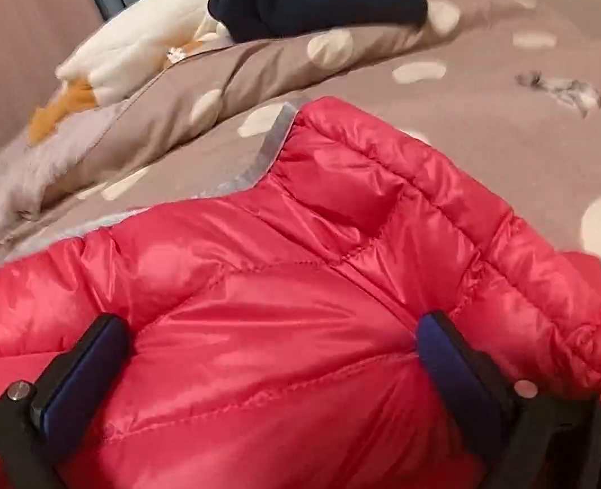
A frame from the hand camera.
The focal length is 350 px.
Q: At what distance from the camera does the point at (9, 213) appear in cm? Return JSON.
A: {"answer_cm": 44.0}
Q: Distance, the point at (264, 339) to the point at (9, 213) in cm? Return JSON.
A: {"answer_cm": 59.3}
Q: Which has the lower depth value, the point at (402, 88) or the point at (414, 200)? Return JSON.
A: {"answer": "point at (414, 200)"}
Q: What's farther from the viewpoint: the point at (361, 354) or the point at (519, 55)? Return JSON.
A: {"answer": "point at (519, 55)"}
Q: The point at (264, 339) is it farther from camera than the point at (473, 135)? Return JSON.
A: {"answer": false}
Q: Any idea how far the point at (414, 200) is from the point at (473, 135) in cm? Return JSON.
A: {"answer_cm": 14.1}
